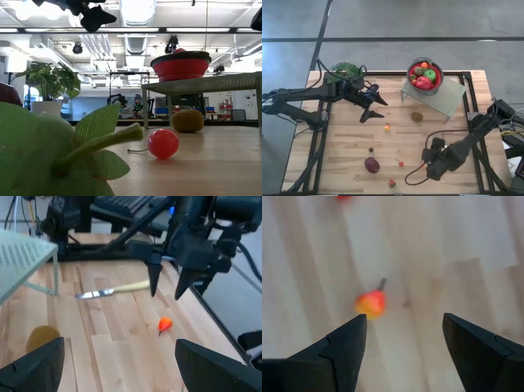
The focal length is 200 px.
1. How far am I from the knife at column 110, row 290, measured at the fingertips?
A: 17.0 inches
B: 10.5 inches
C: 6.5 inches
A
